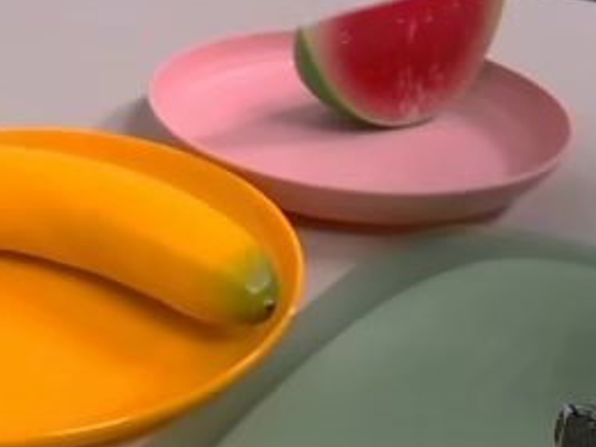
**Check the length of the watermelon slice. In metres, please.**
0.089

**How distant is the yellow plate at pixel (37, 356) from the watermelon slice at pixel (388, 63)? In metres, please.**
0.215

**Tell me the distance from the camera to the yellow plate. In metres, please.**
0.270

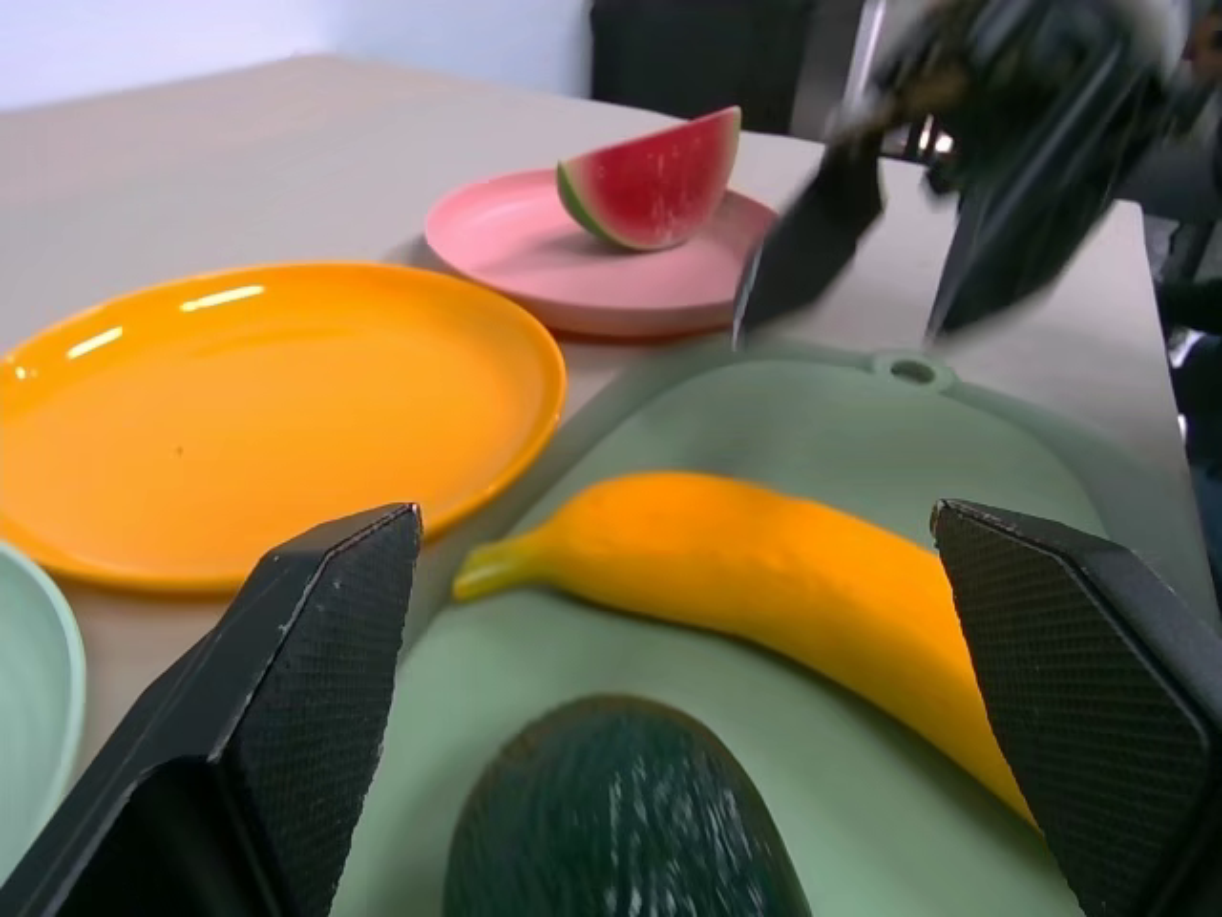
**How distant is the watermelon slice at pixel (642, 191) from the yellow plate at pixel (201, 419)? In metres, please.**
0.222

**Tell me the distance from the camera to the avocado. In metres, please.**
0.106

